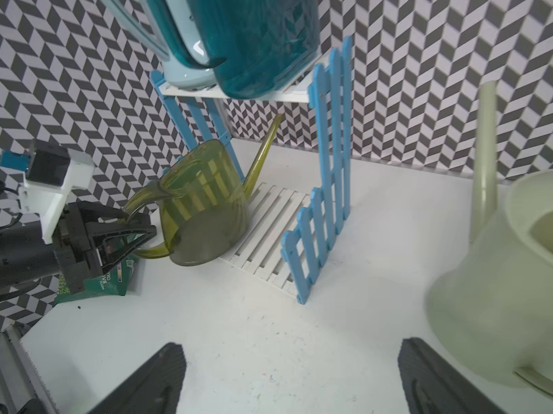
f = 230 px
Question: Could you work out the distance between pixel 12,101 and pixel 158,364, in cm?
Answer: 62.2 centimeters

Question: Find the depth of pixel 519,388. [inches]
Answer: 10.7 inches

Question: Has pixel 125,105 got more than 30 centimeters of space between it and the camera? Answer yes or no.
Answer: yes

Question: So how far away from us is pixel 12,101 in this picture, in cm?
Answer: 42.5 centimeters

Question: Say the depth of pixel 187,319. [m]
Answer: 0.397 meters

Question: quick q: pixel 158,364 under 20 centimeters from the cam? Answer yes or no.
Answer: yes

